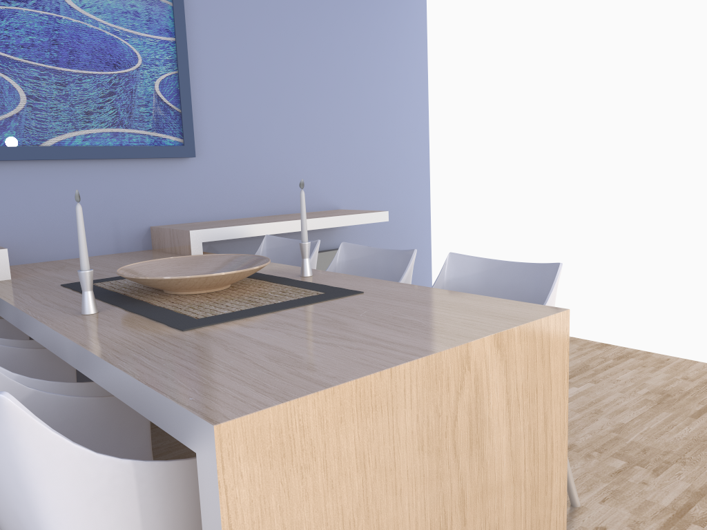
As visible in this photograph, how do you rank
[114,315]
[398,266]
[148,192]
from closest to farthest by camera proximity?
[114,315] < [398,266] < [148,192]

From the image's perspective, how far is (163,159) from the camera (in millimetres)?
3241

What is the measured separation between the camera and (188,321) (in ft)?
5.16

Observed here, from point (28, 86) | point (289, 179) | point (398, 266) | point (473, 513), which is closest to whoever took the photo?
point (473, 513)

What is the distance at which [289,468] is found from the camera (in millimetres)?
1015

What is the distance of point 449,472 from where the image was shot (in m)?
1.30

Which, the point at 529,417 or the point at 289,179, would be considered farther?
the point at 289,179

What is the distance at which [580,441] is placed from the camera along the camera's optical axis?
2.41 metres

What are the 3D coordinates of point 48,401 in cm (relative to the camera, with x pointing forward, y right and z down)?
(132, -66, 30)

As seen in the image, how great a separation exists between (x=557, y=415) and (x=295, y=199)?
2.54 meters

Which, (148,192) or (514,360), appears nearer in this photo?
(514,360)

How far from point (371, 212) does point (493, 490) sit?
7.93ft

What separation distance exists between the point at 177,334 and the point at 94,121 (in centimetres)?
188

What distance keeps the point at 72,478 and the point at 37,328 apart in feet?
2.84

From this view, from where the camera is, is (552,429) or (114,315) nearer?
(552,429)

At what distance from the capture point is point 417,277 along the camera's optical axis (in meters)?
4.60

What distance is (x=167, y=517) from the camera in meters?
1.05

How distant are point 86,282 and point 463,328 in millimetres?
1042

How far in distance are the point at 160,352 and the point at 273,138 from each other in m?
2.54

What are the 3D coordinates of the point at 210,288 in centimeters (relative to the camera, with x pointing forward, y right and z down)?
(194, -45, 8)

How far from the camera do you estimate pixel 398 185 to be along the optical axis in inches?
173

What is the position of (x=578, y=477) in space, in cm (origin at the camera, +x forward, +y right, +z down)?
(213, 78, 74)

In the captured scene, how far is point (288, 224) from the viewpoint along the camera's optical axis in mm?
3239
